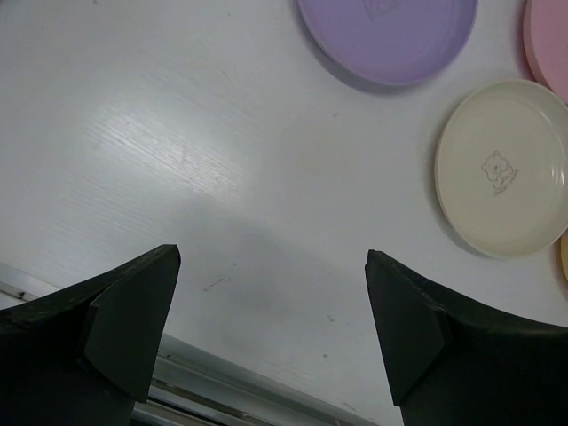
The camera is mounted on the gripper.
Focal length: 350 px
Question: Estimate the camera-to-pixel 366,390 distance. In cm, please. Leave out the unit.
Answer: 38.2

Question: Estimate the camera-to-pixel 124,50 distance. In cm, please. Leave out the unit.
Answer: 30.9

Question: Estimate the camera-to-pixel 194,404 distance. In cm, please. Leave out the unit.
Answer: 34.5

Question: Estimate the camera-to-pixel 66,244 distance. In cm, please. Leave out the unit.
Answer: 30.8

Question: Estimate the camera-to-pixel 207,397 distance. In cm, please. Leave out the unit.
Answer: 34.7

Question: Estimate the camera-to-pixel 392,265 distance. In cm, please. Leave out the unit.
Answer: 11.7

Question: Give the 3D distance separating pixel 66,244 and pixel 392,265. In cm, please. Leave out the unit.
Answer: 30.0

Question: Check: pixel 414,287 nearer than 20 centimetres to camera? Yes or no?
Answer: yes

